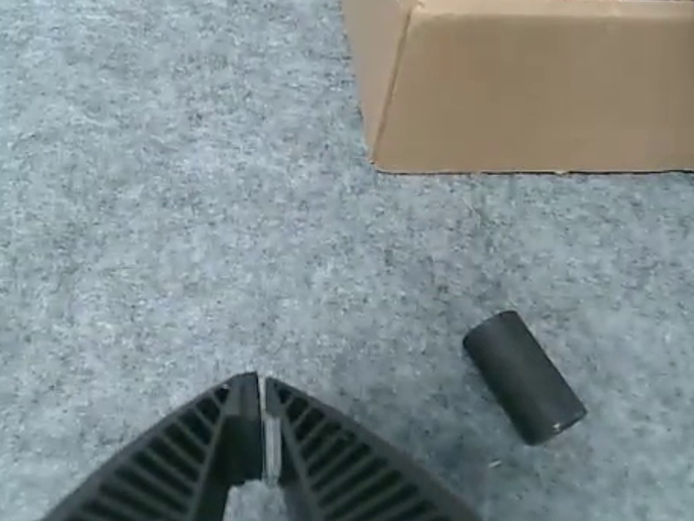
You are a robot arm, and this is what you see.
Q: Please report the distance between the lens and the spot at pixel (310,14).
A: about 28 centimetres
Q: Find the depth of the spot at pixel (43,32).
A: about 25 centimetres
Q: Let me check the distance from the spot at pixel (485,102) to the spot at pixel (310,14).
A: about 10 centimetres
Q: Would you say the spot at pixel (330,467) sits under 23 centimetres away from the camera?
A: yes
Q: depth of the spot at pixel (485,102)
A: about 21 centimetres
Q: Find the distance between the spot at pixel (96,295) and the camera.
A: about 20 centimetres
